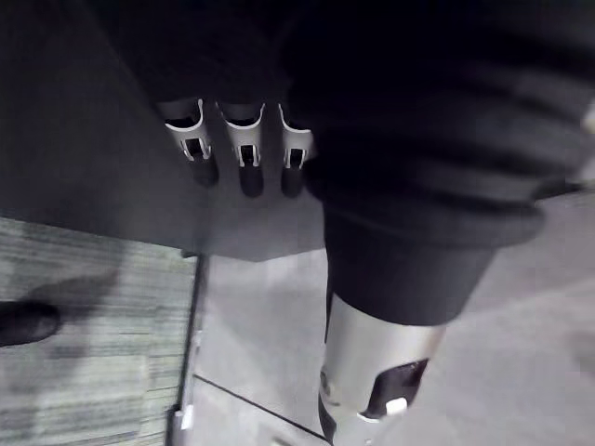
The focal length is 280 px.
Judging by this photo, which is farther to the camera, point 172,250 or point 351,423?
point 172,250

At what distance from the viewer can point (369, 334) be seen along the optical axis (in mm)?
92

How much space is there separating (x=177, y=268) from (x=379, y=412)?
73.4 centimetres

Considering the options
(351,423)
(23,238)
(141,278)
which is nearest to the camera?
(351,423)

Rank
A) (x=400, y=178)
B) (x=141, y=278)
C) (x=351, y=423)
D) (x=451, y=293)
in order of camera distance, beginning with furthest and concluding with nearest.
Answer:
(x=141, y=278)
(x=351, y=423)
(x=451, y=293)
(x=400, y=178)

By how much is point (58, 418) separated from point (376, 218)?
777 mm

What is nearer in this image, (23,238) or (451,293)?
(451,293)

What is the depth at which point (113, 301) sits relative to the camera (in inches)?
24.66

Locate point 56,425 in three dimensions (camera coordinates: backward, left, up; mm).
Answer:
(-530, 484, -376)

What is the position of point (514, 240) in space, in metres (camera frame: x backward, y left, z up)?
(-0.072, -0.054, -0.002)

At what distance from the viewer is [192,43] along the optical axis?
68 millimetres

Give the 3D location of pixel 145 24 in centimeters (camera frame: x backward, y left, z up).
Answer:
(-6.1, 3.5, 4.6)

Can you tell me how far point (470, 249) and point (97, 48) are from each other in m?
0.176

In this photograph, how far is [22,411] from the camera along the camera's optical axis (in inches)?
19.72

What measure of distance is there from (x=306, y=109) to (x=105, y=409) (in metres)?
0.793

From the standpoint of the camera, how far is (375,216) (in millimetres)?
68

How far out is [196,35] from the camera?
0.218 feet

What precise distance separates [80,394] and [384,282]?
2.473 feet

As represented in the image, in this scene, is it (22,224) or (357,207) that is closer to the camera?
(357,207)

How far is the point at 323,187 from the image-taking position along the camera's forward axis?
0.241ft

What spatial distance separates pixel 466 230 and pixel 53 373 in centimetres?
76.2

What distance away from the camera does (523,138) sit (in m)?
0.056

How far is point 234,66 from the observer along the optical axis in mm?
75
